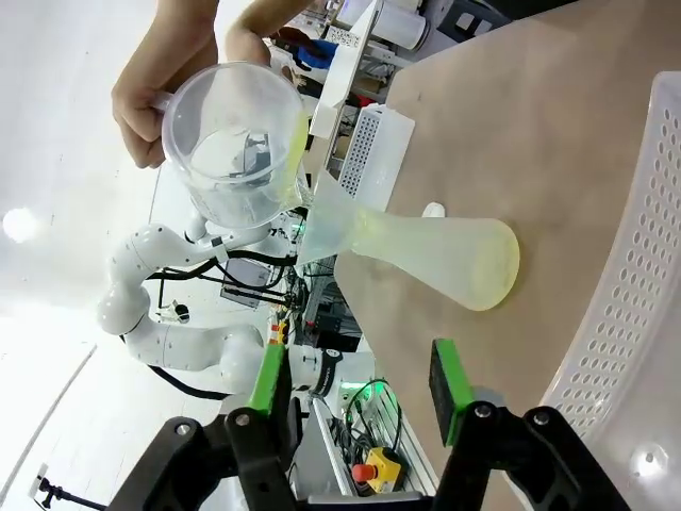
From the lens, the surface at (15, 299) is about 130.6 inches away.
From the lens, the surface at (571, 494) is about 2.6 inches away.
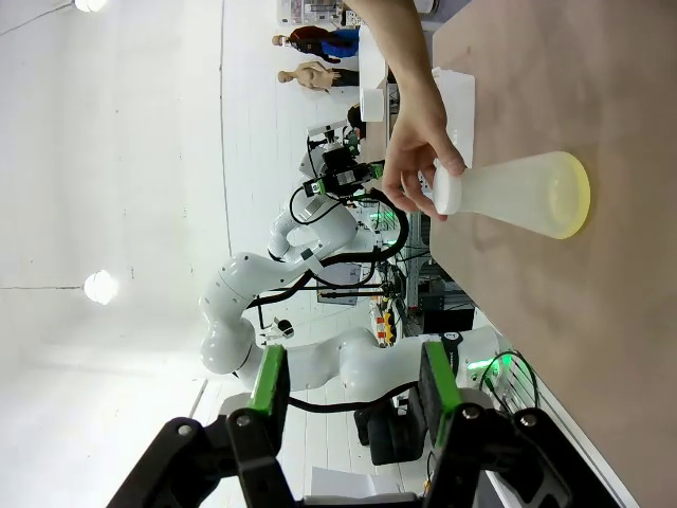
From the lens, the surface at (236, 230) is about 162.9 inches away.
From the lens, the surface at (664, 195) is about 9.8 inches away.
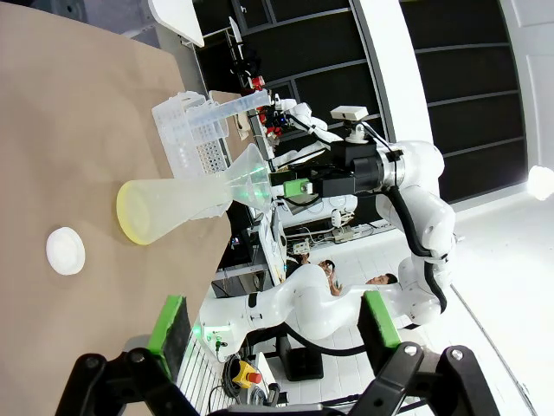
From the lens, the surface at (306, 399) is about 103.2 inches away.
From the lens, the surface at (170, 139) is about 24.9 inches away.
